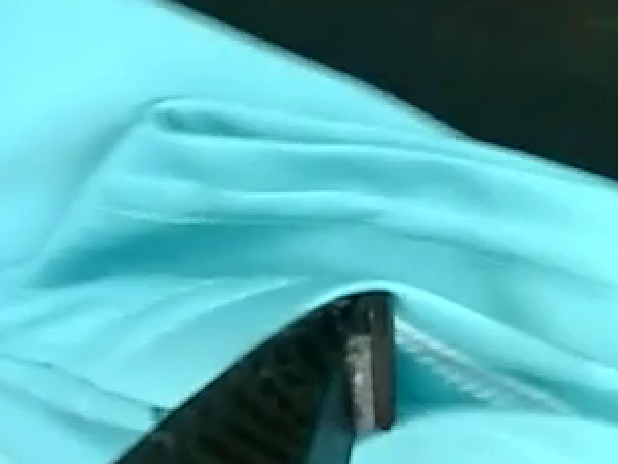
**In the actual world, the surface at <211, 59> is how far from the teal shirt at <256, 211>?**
2.7cm

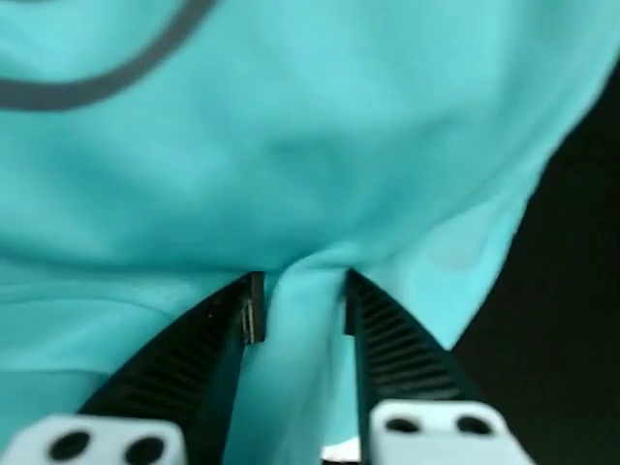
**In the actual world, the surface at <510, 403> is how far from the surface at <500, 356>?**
2.6cm

